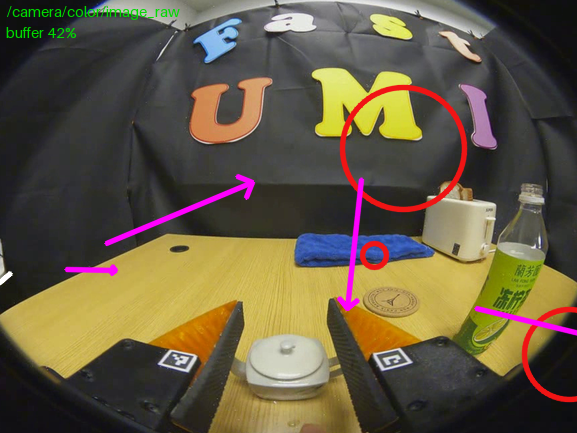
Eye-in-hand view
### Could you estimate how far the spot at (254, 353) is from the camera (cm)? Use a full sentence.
The camera's distance to the spot at (254, 353) comes out to 9.6 cm.

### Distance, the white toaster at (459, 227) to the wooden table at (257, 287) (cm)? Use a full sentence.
Measured point to point, the white toaster at (459, 227) and the wooden table at (257, 287) are 44.5 cm apart.

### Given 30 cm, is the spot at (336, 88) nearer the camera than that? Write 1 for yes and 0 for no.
0

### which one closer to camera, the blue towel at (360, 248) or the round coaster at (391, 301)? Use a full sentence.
Comparing the blue towel at (360, 248) and the round coaster at (391, 301), the smaller distance from the camera belongs to the round coaster.

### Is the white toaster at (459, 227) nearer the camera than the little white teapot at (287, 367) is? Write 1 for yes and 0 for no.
0

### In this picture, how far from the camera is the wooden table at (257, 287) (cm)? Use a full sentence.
The camera is separated from the wooden table at (257, 287) by 32.2 cm.

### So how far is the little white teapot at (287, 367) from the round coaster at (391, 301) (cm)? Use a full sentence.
From the little white teapot at (287, 367) to the round coaster at (391, 301) it is 22.6 cm.

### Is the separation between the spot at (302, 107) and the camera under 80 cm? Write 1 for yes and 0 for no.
1

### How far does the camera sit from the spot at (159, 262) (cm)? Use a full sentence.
The range from the camera to the spot at (159, 262) is 40.3 cm.

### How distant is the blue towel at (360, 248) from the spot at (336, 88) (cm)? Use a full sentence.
The segment joining the spot at (336, 88) and the blue towel at (360, 248) has a length of 55.2 cm.

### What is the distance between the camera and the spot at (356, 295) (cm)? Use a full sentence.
The distance between the lens and the spot at (356, 295) is 28.9 cm.

